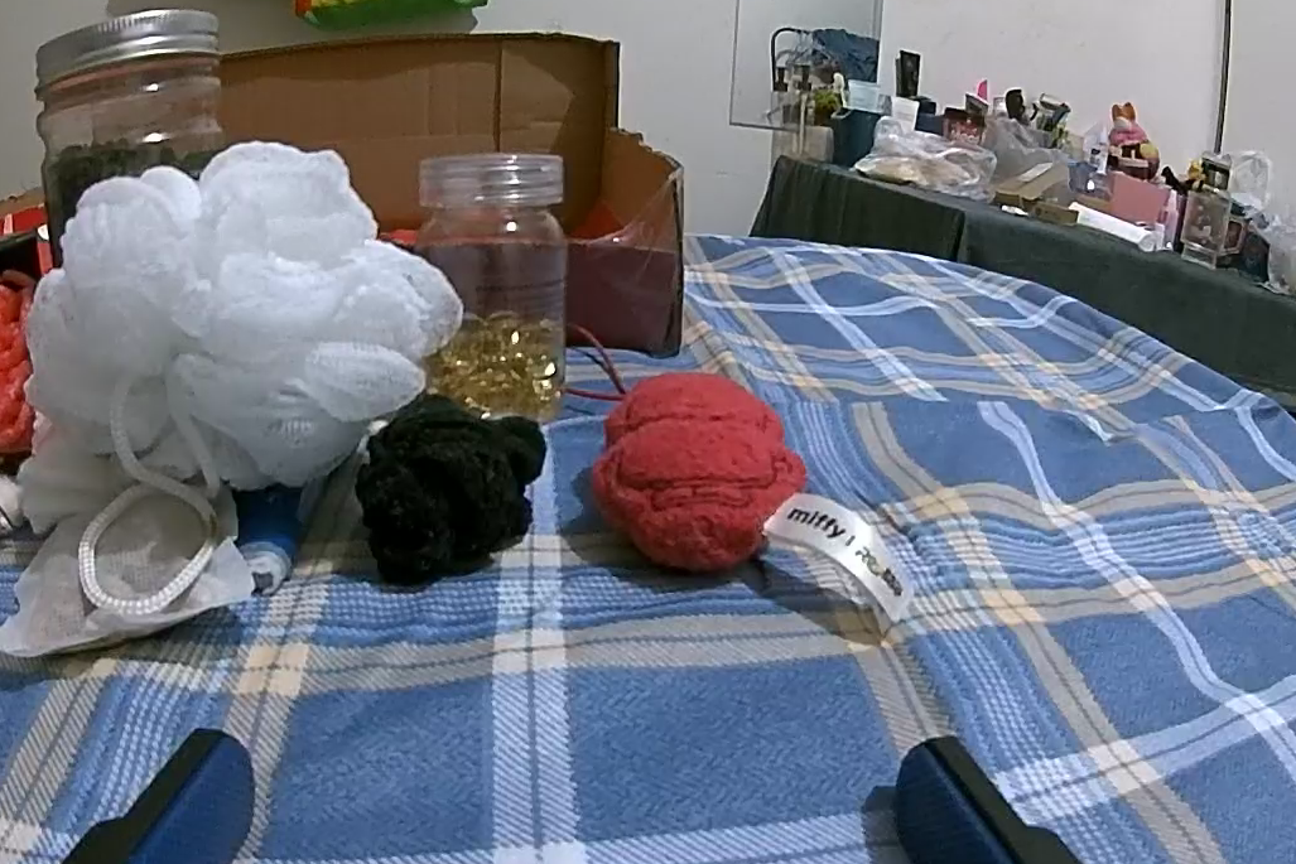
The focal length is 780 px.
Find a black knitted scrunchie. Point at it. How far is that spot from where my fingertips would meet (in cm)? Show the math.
Where the fingertips would meet: pixel (581, 738), depth: about 12.9 cm
Black knitted scrunchie: pixel (448, 488), depth: about 14.4 cm
Forward = object depth - fingertip depth = 14.4 - 12.9 = 1.5 cm
Right of the fingertips: about -2.5 cm
Down from the fingertips: about -4.3 cm
Distance = sqrt(forward^2 + right^2 + down^2) = sqrt(1.5^2 + (-2.5)^2 + (-4.3)^2) = 5.2 cm
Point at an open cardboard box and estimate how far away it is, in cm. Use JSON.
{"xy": [448, 91], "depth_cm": 44.3}
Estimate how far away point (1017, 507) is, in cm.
17.9
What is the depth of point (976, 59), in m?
1.192
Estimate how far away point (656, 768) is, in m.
0.112
